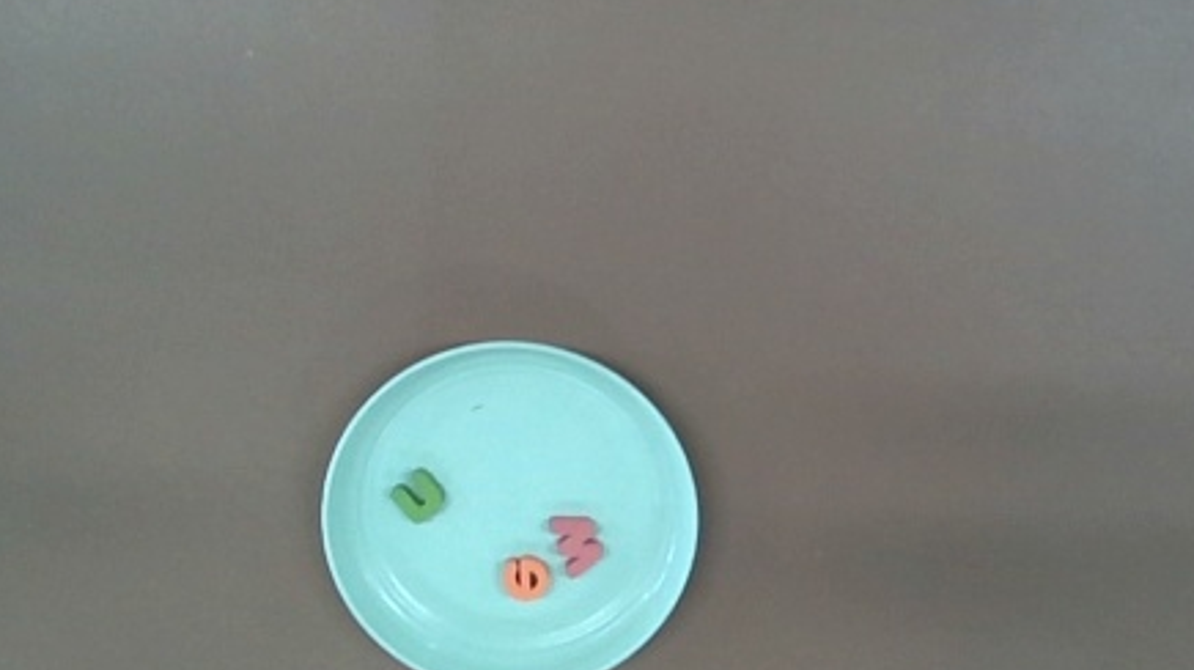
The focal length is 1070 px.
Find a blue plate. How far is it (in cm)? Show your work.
Position in the image: (561, 468)
Endpoints: (322, 518), (695, 518)
Size in pixels = 695 - 322 = 373 px
True size: about 19.6 cm
Distance from the camera = focal length * true size / size in pixels = 1070 * 19.6 / 373 = 56.2 cm
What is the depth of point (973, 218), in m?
0.559
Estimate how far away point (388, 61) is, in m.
0.534
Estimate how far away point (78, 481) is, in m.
0.574
